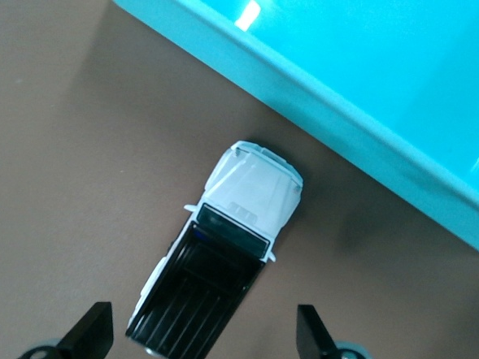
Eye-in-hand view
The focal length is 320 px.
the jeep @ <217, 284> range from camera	0.158 m
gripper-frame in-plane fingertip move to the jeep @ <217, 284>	right 0.006 m, then up 0.016 m
